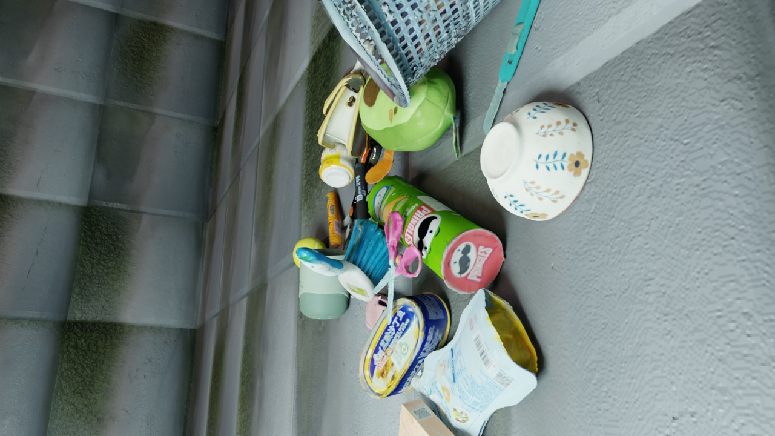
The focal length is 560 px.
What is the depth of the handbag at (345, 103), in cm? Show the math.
Edges: (358, 61), (342, 144)
Physical span parallel to the image plane ≈ 13.4 cm
Span in pixels = sqrt((358 - 342)^2 + (144 - 61)^2) = 85 px
Distance = focal length * physical span / span in pixels = 560 * 13.4 / 85 = 88.3 cm
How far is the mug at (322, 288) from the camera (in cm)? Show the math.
Edges: (323, 249), (323, 319)
Physical span parallel to the image plane ≈ 12.0 cm
Span in pixels = 319 - 249 = 70 px
Distance = focal length * physical span / span in pixels = 560 * 12.0 / 70 = 96.0 cm
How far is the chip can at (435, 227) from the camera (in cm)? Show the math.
Edges: (367, 196), (498, 274)
Physical span parallel to the image plane ≈ 18.1 cm
Span in pixels = sqrt((498 - 367)^2 + (274 - 196)^2) = 152 px
Distance = focal length * physical span / span in pixels = 560 * 18.1 / 152 = 66.7 cm
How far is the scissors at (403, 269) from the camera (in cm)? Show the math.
Edges: (403, 219), (387, 319)
Physical span parallel to the image plane ≈ 11.5 cm
Span in pixels = sqrt((403 - 387)^2 + (319 - 219)^2) = 101 px
Distance = focal length * physical span / span in pixels = 560 * 11.5 / 101 = 63.8 cm
